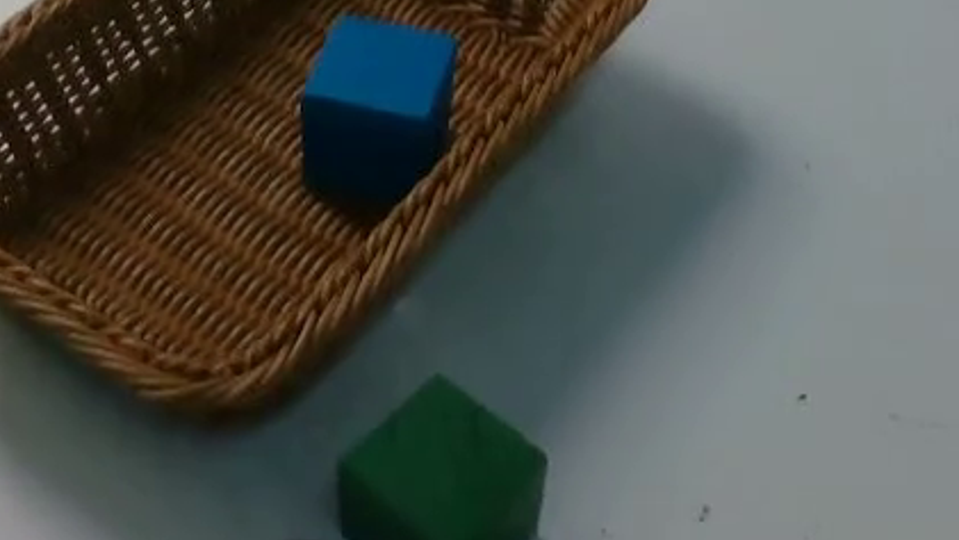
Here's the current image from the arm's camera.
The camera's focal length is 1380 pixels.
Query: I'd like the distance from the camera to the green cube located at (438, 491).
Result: 44.0 cm
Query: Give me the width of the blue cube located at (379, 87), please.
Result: 5.7 cm
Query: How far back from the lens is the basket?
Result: 59.2 cm
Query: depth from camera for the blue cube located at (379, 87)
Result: 53.2 cm
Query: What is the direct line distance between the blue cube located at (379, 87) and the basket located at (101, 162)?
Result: 13.2 cm
